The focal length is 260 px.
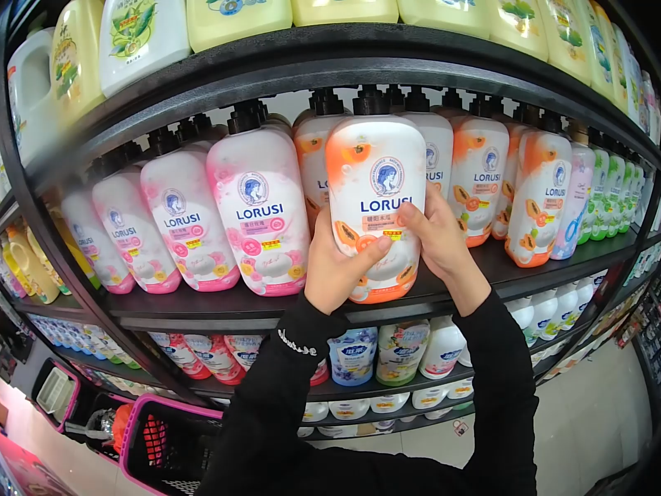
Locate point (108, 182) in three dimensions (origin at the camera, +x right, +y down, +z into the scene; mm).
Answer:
(-294, -91, 234)

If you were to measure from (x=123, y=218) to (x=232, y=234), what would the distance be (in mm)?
175

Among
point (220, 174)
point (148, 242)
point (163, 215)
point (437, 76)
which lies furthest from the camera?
point (148, 242)

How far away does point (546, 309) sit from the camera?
1.524 feet

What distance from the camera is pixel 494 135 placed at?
291mm

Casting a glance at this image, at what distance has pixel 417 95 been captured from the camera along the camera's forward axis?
27.4 centimetres

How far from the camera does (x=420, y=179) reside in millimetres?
236

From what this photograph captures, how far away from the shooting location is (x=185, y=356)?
495 millimetres

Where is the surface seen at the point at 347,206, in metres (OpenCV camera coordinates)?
(0.017, -0.041, 0.245)

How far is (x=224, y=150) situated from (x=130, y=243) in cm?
21.7

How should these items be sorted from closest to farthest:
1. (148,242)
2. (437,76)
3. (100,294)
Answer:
(437,76) < (148,242) < (100,294)

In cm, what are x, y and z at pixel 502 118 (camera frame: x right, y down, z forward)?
(27.0, -19.9, 28.7)

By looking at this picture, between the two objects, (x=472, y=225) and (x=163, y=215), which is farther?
(x=472, y=225)

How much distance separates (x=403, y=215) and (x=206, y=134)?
297 millimetres

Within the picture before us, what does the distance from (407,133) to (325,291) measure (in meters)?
0.179

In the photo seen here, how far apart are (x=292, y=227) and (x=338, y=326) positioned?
13.7 centimetres

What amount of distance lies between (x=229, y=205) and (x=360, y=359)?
38.7 centimetres

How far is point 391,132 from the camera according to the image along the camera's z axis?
0.678 ft

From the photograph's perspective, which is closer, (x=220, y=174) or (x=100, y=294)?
(x=220, y=174)

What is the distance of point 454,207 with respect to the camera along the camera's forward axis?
0.355 meters

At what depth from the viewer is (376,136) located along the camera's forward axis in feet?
0.679

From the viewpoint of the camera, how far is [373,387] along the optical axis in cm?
55.9

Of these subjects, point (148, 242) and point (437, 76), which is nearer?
point (437, 76)
